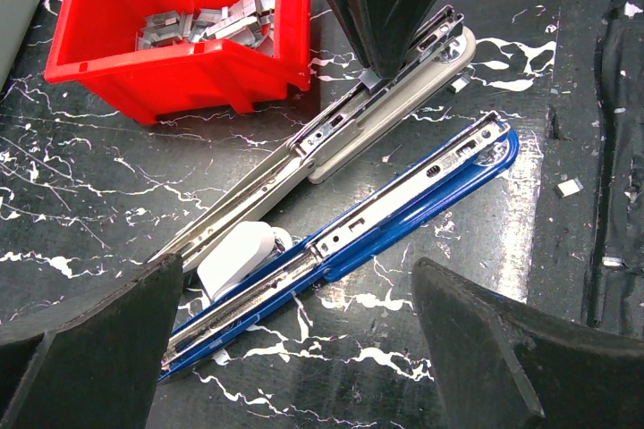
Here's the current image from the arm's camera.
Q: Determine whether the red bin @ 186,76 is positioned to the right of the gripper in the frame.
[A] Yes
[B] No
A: B
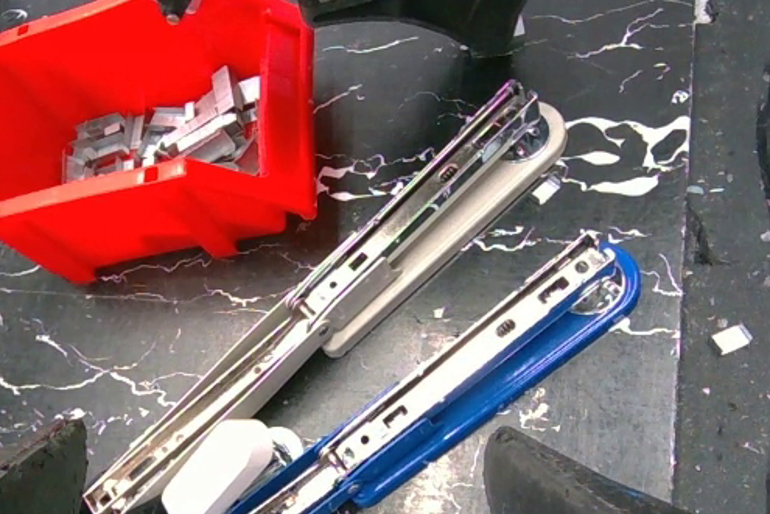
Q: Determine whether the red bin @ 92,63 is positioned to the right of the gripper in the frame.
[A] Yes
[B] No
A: B
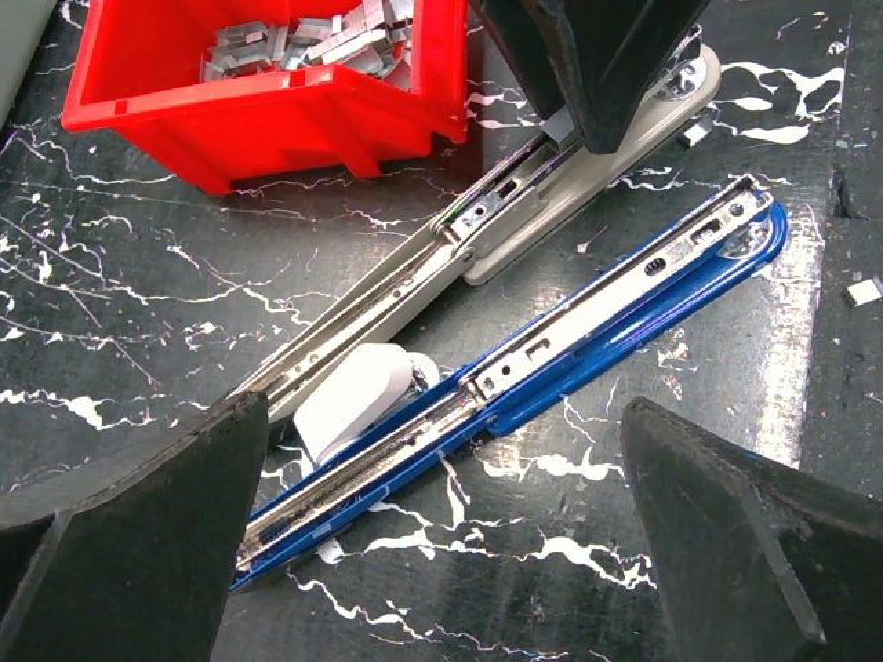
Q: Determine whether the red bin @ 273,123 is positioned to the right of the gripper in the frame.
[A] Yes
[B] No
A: B
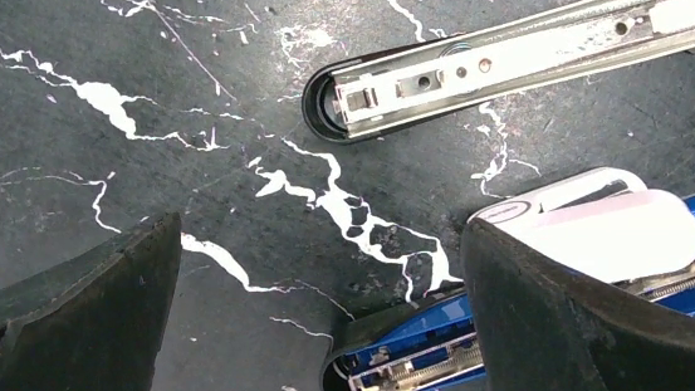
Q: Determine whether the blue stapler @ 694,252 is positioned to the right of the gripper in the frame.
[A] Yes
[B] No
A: A
